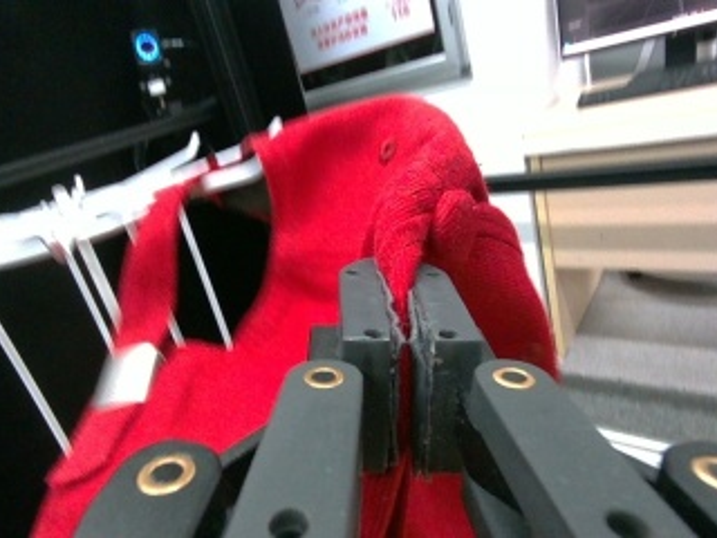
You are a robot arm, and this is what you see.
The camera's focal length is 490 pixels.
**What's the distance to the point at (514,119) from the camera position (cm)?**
129.5 cm

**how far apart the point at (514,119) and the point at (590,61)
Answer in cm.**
57.1 cm

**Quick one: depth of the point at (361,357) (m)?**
0.080 m

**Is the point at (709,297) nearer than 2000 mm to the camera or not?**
yes

